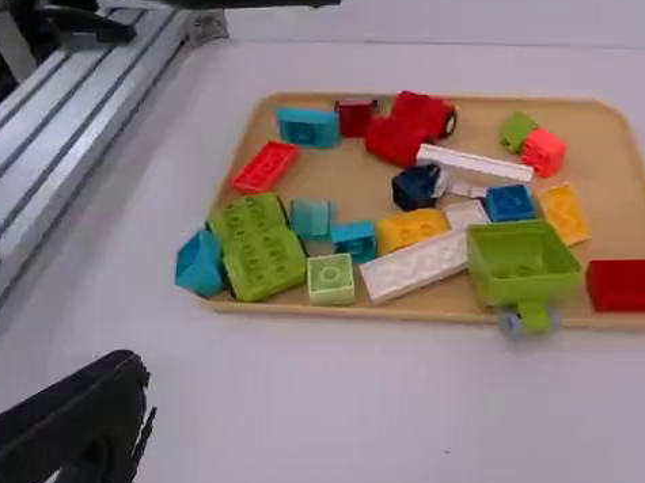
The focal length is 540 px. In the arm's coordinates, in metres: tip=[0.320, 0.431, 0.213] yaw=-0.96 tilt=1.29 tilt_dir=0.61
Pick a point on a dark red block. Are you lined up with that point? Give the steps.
Dark red block: at (637, 284)
Going straight down, the gripper lands: below the picture
Gap right in the picture ≈ 0.168 m
Gap up in the picture ≈ 0.186 m
Picture right, in the arm's axes = (cos(yaw), sin(yaw)) = (cos(-0.96), sin(-0.96)) = (0.574, -0.819)
Picture up, in the arm's axes = (-sin(yaw), cos(yaw)) = (0.819, 0.574)
Move = gap right · picture right + gap up · picture up = 0.168 · (0.574, -0.819) + 0.186 · (0.819, 0.574) = (0.249, -0.031) m
Goal = tip + move = (0.320, 0.431) + (0.249, -0.031) = (0.569, 0.400) m
Length of the move = √(0.249² + (-0.031)²) = 0.251 m
Lined up (within 0.02 m)? 0.251 ≥ 0.02, so no
